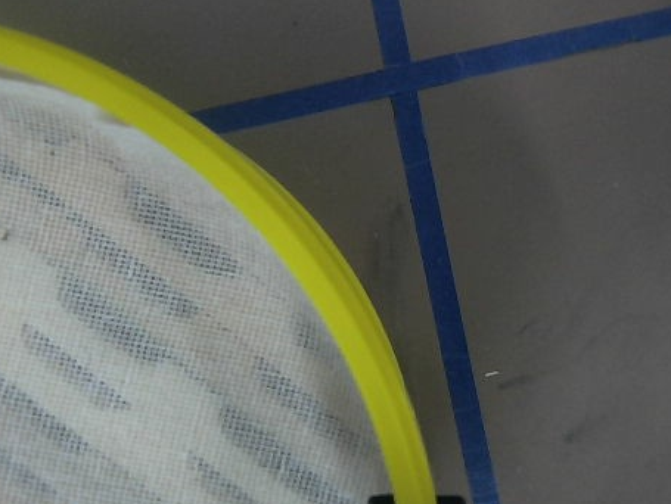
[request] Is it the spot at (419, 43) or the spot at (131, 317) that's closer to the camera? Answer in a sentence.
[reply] Checking the spot at (419, 43) against the spot at (131, 317), the one with less depth is the spot at (131, 317).
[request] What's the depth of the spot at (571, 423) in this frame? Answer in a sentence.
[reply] The spot at (571, 423) has a depth from the camera of 24.9 centimetres.
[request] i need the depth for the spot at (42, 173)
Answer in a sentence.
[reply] The distance from the camera to the spot at (42, 173) is 16.7 centimetres.
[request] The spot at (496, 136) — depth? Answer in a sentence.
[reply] Along the camera's viewing axis, the spot at (496, 136) is 25.1 centimetres out.
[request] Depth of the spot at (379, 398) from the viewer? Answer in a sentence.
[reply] The depth at the spot at (379, 398) is 12.1 centimetres.
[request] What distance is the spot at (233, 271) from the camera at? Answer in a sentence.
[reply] The distance between the lens and the spot at (233, 271) is 16.3 centimetres.
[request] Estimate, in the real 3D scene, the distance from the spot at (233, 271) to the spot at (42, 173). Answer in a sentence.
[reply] The spot at (233, 271) and the spot at (42, 173) sit about 5.2 centimetres from each other.
